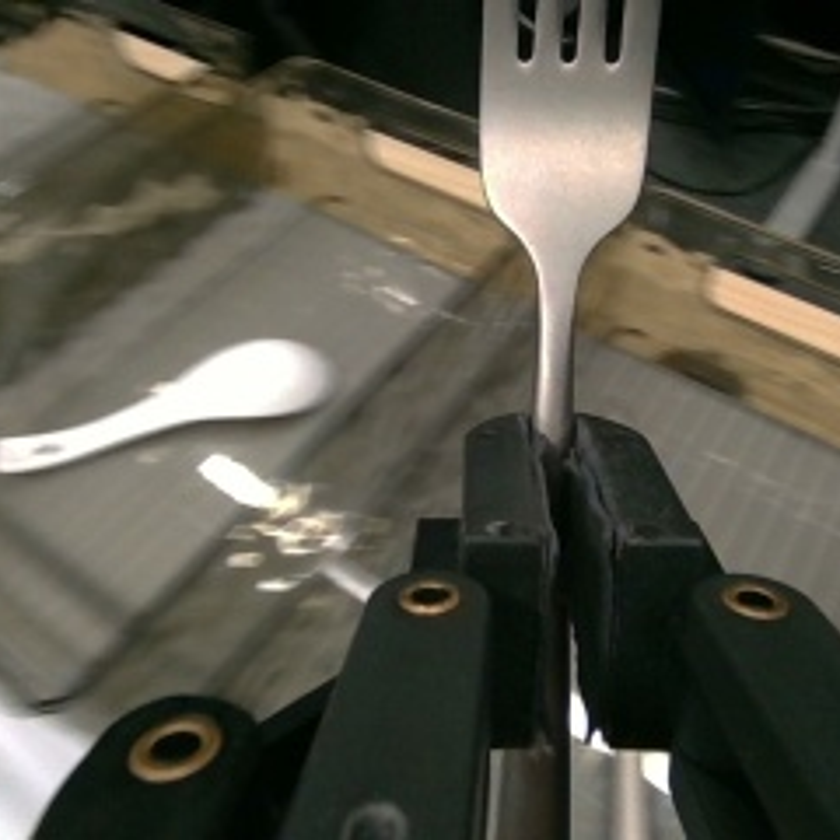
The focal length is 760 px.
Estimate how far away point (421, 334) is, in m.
0.346
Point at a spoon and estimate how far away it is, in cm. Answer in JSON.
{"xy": [267, 376], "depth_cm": 32.0}
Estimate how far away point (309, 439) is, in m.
0.311
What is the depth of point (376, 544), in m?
0.281
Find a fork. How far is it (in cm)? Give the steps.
Location: (561, 134)
Edge pixels: (552, 446), (569, 61)
Apparent size = sqrt((569 - 552)^2 + (446 - 61)^2) = 385 px
Actual size ≈ 4.5 cm
Depth = focal length * actual size / apparent size = 760 * 4.5 / 385 = 8.9 cm
